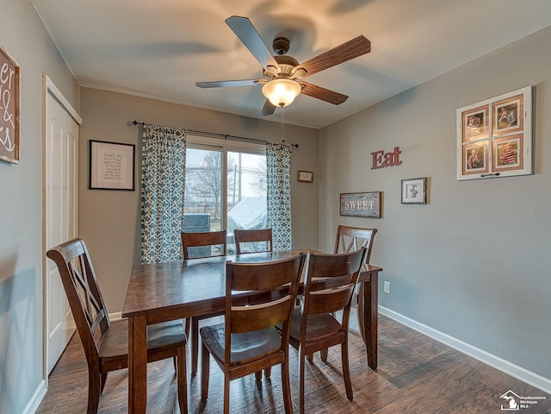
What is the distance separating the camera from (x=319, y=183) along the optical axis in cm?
410

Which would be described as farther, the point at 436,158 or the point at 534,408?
the point at 436,158

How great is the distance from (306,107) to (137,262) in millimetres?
2756

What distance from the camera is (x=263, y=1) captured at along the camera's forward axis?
1.57 metres

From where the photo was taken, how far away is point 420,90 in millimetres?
2631

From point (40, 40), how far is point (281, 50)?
1.65 m

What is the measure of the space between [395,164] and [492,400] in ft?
6.98

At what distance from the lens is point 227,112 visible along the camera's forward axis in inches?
133

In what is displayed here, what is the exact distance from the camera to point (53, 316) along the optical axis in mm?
2031

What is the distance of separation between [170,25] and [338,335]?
241 cm

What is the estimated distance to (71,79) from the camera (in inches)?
95.8

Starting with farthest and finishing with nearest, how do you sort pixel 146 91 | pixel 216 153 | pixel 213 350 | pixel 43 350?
pixel 216 153, pixel 146 91, pixel 43 350, pixel 213 350

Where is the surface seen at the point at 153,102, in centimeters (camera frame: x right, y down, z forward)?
(-142, -122, 299)

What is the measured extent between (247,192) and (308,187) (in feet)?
3.34

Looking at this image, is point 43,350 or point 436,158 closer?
point 43,350

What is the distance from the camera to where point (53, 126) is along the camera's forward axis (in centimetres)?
197

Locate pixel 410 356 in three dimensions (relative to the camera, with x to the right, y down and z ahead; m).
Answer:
(1.15, 1.27, 2.18)

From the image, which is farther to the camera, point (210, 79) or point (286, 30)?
point (210, 79)

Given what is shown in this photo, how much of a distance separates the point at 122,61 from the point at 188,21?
2.98 ft

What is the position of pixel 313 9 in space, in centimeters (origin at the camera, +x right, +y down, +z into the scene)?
(24, -125, 163)

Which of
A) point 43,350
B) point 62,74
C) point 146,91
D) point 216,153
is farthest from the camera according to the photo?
point 216,153

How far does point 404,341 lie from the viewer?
7.93 feet

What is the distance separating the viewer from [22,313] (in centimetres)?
149
